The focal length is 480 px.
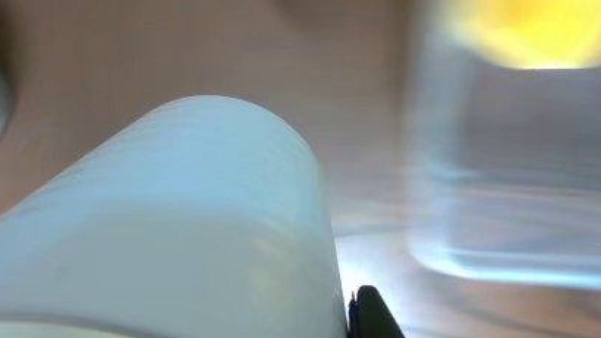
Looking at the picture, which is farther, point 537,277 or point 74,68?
point 537,277

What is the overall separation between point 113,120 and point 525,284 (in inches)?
11.31

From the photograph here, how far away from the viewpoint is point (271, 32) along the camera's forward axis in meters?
0.283

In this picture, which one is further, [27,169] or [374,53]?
[27,169]

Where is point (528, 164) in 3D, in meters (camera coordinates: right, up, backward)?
(0.146, 0.003, -0.295)

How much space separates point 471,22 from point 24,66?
0.270 meters

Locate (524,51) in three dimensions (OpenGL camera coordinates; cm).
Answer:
(13.7, 7.2, -27.8)

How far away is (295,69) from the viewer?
0.287 metres

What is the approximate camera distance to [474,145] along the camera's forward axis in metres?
0.293

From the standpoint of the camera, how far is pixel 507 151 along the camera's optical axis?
0.294 meters

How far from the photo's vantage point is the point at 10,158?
0.307 m

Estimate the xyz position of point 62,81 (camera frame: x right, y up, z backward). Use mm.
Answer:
(-143, 53, -295)

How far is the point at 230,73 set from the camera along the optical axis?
29.0 cm

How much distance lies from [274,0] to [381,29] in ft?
0.216

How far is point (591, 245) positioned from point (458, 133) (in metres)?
0.121

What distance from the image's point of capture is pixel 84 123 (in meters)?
0.300

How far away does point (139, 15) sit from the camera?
0.284 meters

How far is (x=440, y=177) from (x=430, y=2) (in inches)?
4.28

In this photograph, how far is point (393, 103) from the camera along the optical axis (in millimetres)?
289

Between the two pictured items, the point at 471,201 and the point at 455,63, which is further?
the point at 471,201

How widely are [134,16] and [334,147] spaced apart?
0.469 ft
